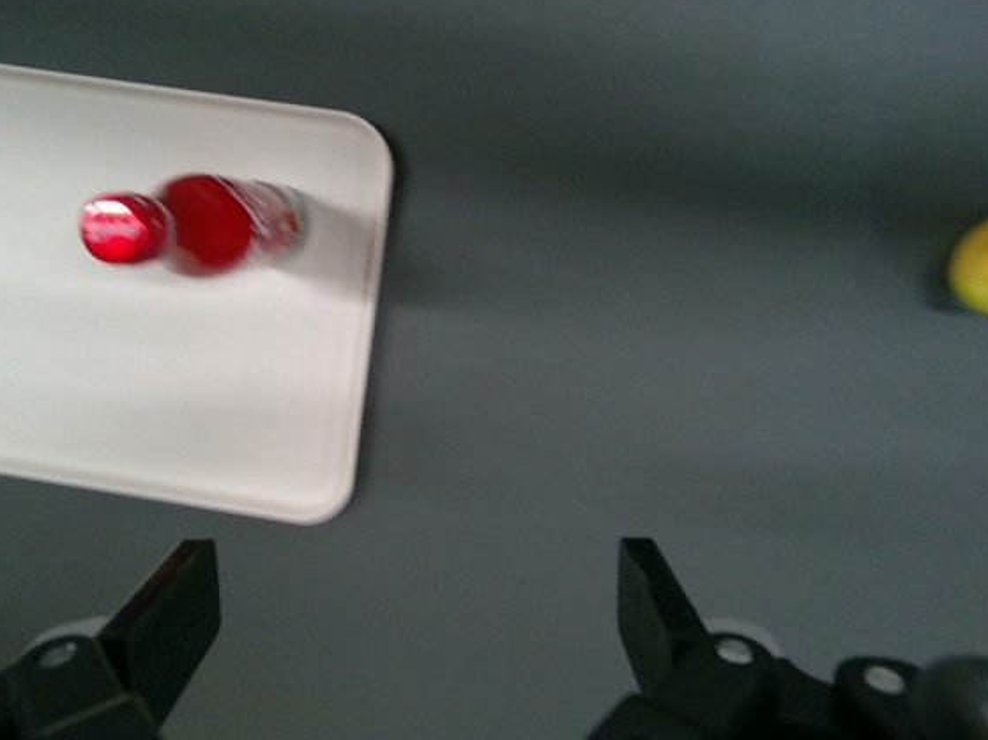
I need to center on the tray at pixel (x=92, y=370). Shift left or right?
left
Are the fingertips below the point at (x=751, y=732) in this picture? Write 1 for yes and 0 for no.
0
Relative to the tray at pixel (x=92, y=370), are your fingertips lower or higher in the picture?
lower
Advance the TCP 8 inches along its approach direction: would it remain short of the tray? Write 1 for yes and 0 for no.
1
